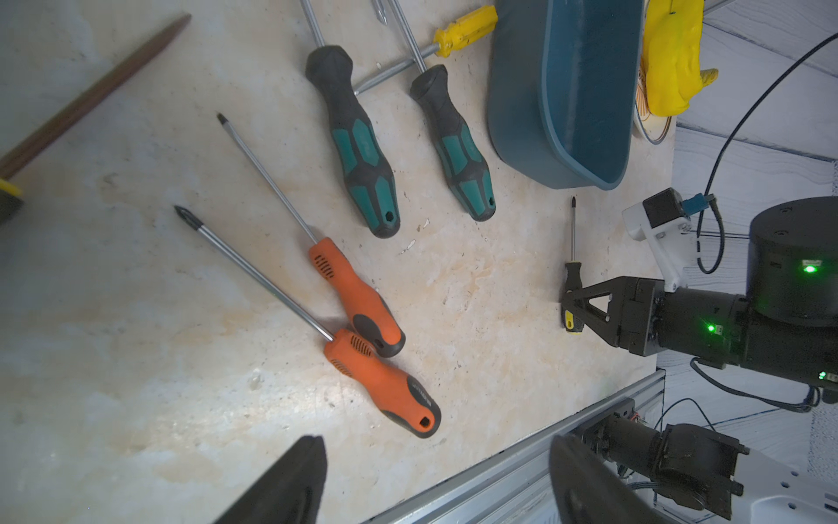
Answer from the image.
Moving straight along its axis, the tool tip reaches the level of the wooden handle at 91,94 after 0.08 m.
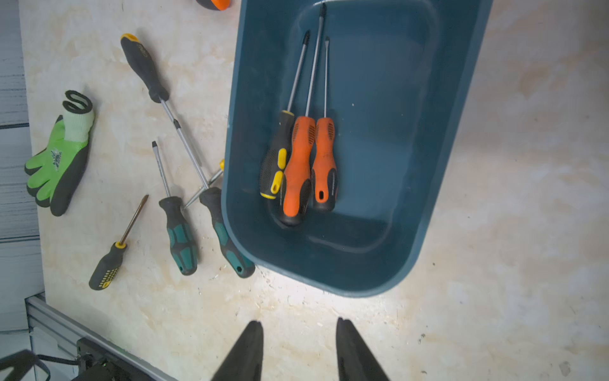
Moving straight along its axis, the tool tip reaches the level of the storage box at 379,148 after 0.14 m.
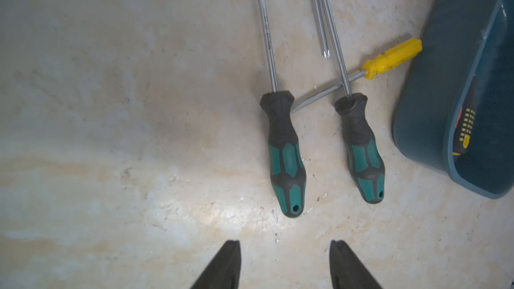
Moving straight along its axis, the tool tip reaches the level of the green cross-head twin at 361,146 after 0.09 m.
